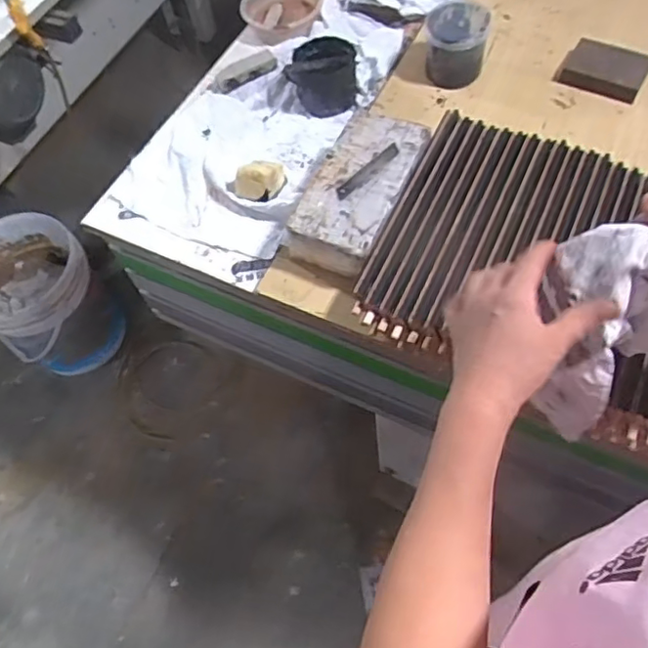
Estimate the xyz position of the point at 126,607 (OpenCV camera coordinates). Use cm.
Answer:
(-45.3, 65.0, 139.6)

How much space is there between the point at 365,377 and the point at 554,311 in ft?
1.158

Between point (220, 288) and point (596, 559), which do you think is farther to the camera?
point (220, 288)

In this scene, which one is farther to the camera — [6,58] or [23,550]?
[23,550]

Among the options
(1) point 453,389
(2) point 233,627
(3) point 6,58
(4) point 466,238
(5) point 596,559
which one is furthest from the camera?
(2) point 233,627

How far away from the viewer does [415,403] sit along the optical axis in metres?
0.807

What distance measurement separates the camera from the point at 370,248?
2.149 feet

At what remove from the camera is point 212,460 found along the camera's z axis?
1531 millimetres

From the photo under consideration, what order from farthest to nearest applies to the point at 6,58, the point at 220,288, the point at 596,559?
the point at 6,58, the point at 220,288, the point at 596,559

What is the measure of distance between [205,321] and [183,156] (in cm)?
24.6

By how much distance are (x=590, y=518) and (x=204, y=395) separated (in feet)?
3.243

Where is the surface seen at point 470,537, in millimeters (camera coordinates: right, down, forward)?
(94, 137, 397)

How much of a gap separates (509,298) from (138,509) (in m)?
1.306

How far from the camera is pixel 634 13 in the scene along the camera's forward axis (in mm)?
894

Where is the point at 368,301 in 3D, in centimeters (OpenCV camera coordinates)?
(4.7, -2.4, 64.4)

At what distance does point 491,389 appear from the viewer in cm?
43.2

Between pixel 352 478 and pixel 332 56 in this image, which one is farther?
pixel 352 478

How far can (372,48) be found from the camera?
92.0cm

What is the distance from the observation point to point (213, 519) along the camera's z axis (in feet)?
4.825

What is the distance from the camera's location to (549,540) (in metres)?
1.347

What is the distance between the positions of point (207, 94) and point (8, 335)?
0.906 meters

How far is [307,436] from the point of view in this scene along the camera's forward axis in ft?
4.882

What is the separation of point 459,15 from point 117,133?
1.390m
